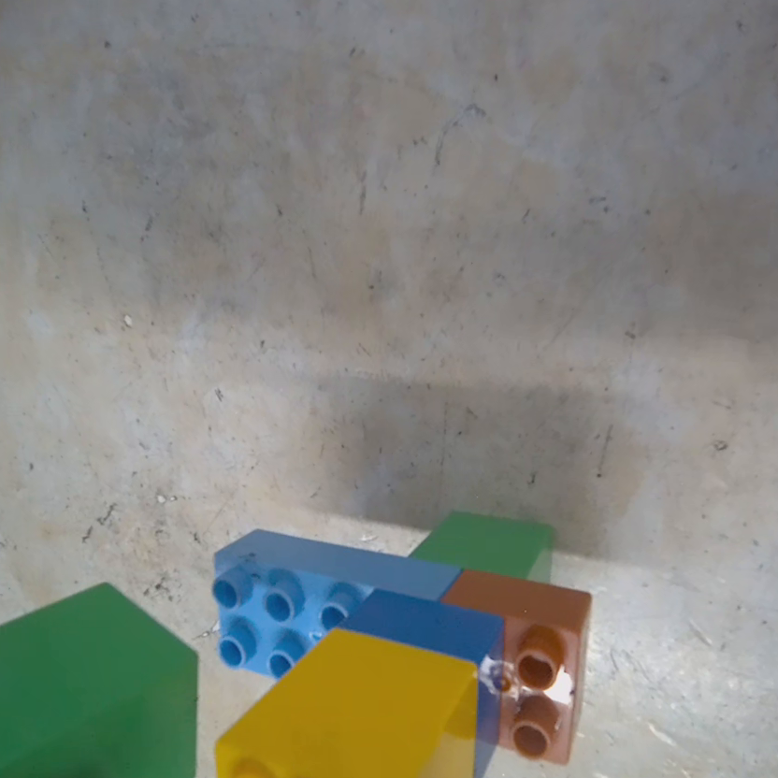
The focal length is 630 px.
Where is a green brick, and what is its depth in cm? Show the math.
Position in the image: (507, 547)
Edges: (430, 533), (551, 554)
Apparent size = √((551 - 430)² + (554 - 533)²) = 123 px
Real size ≈ 3.4 cm
Depth = focal length × real size / apparent size = 630 × 3.4 / 123 = 17.4 cm
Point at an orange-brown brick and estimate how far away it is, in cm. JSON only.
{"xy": [544, 613], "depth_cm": 13.8}
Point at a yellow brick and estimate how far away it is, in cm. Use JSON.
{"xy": [345, 757], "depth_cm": 9.5}
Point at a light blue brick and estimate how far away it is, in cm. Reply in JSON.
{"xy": [289, 586], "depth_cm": 15.9}
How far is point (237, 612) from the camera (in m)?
0.169
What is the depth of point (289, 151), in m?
0.195
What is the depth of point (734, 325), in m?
0.157
